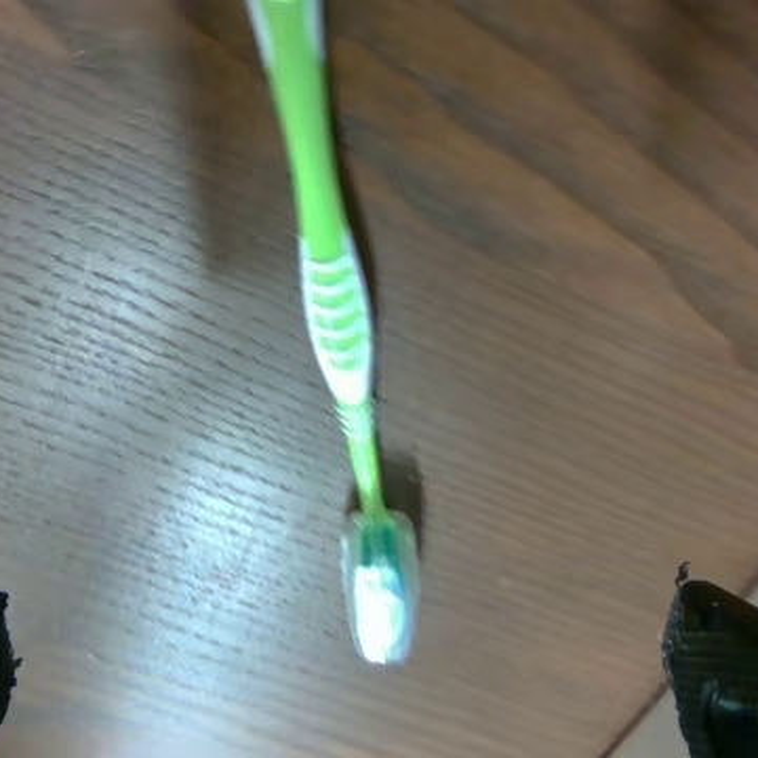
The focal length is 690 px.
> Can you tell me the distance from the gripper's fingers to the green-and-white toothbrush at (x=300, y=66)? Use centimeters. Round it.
about 10 cm
